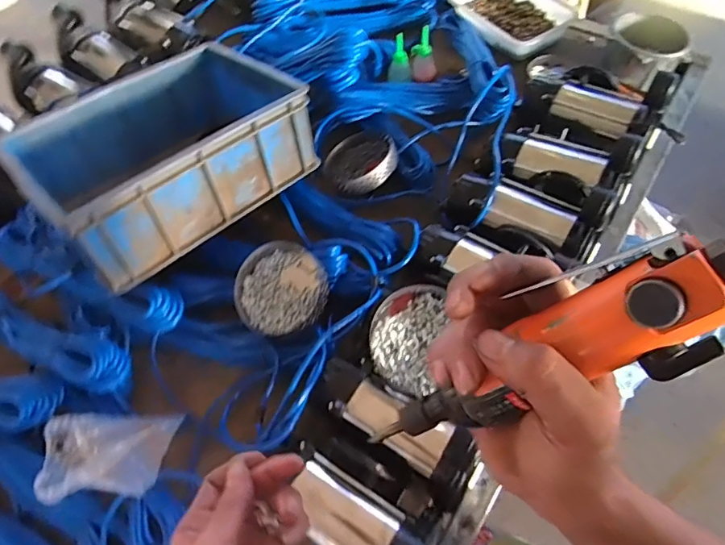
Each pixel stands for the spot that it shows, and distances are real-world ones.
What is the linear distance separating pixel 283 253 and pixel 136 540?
0.422 meters

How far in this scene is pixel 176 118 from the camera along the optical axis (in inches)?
36.97

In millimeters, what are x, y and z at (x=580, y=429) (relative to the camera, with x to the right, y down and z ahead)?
(91, 65, 204)

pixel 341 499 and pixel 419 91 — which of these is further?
pixel 419 91

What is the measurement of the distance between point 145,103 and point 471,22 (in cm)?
70.7

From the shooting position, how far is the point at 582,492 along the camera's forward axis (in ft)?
0.755

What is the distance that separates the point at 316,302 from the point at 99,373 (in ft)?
1.021

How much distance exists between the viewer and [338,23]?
3.679 feet

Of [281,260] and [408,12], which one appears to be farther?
[408,12]

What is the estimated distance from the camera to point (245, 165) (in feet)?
2.490

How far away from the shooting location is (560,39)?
1079 millimetres

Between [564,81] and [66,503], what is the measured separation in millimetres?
1064

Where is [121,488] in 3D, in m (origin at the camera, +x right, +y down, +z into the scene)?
(-0.296, 0.265, 0.601)

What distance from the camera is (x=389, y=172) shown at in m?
0.858

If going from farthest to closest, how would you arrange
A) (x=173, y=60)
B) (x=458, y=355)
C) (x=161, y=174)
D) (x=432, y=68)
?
(x=432, y=68) > (x=173, y=60) > (x=161, y=174) > (x=458, y=355)

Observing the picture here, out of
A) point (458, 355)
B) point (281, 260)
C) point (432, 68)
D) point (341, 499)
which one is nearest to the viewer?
point (458, 355)

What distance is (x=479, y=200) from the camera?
2.565ft

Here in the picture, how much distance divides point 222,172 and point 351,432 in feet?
1.369

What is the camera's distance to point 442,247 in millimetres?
750

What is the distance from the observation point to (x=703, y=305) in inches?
7.09

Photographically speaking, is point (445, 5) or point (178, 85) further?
point (445, 5)

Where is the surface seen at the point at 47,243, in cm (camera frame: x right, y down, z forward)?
(-51.3, -4.8, 79.9)

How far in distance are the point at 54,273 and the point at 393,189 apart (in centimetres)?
58.8
